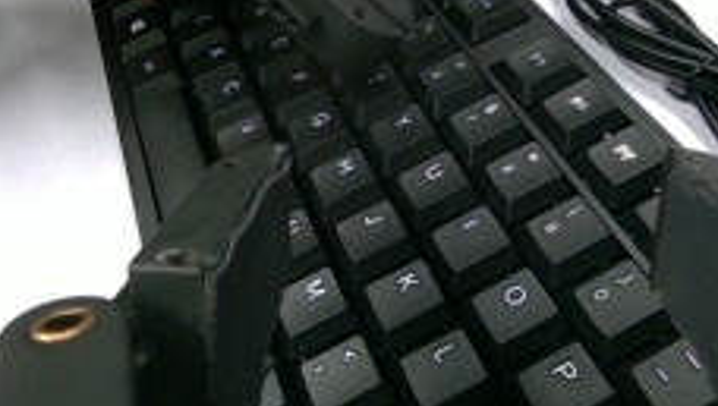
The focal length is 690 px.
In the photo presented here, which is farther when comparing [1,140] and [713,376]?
[1,140]

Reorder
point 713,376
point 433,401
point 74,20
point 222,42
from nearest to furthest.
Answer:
point 713,376
point 433,401
point 222,42
point 74,20

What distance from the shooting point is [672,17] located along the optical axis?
19.0cm

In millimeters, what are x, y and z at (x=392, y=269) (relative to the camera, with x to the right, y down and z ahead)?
(8, 15, 157)

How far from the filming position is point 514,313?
5.58 inches

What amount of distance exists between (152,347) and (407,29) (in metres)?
0.123

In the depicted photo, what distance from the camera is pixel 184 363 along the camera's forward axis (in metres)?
0.071

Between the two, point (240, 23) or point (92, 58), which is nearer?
point (240, 23)

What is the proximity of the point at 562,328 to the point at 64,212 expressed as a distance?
0.510 feet

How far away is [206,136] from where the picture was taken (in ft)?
0.664

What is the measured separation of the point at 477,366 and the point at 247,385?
2.74 inches

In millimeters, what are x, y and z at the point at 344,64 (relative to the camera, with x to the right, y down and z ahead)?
(-4, -37, 179)

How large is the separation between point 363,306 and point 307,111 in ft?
0.204

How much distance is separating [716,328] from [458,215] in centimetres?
8.5

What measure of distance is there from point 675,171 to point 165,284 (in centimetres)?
6.5

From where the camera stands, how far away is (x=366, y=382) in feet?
0.470

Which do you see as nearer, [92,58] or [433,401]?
[433,401]

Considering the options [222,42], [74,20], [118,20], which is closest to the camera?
[222,42]

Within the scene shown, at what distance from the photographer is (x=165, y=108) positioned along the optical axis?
20.8cm

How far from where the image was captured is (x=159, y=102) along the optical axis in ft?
0.692

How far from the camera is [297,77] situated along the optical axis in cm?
20.1

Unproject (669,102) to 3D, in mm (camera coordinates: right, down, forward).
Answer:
(88, -28, 187)

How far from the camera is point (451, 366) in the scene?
13.9cm
